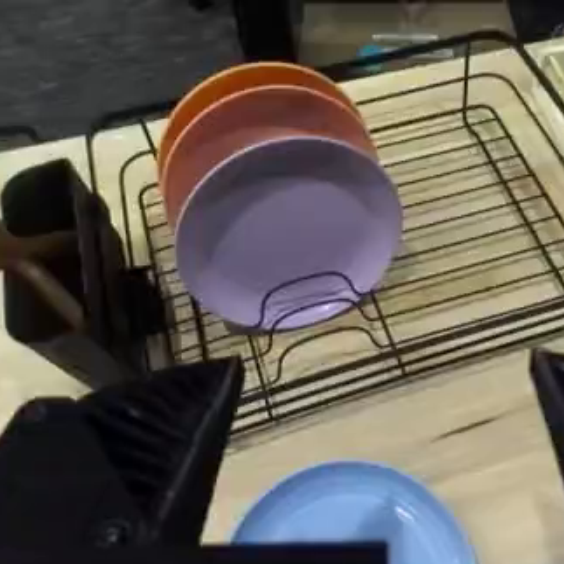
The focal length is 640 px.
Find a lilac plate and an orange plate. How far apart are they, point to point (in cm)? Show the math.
Lilac plate: at (290, 217), depth ≈ 49.6 cm
Orange plate: at (271, 112), depth ≈ 48.2 cm
Difference across the image ≈ 7.8 cm
Depth difference = 49.6 - 48.2 = 1.4 cm
Total distance = sqrt(difference across the image^2 + depth difference^2) = sqrt(7.8^2 + 1.4^2) = 7.9 cm
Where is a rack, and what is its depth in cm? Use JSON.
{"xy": [500, 282], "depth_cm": 57.5}
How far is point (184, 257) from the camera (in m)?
0.473
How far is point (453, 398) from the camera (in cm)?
51.9
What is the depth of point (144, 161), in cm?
65.5
